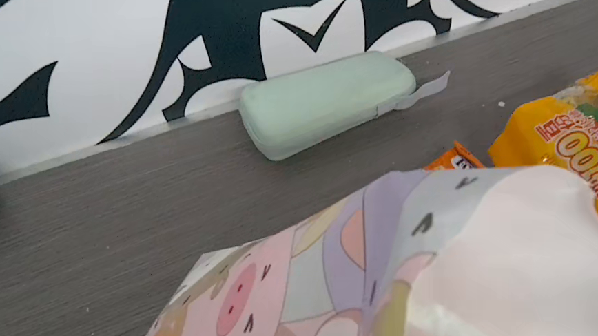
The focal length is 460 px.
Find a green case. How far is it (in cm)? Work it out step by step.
Pixel: (328, 101)
Edge pixels: (246, 130), (404, 64)
Size in pixels = √((404 − 246)² + (130 − 64)²) = 171 px
Real size ≈ 17.3 cm
Depth = focal length × real size / size in pixels = 460 × 17.3 / 171 = 46.5 cm
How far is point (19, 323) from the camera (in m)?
0.378
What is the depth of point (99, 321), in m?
0.378
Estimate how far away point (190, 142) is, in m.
0.472
